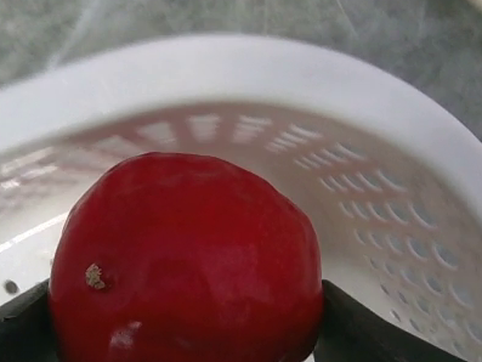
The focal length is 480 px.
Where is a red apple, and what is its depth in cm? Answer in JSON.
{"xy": [186, 286], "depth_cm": 10.0}
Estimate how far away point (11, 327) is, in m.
0.104
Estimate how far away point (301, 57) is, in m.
0.086
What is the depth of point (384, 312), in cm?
17.9
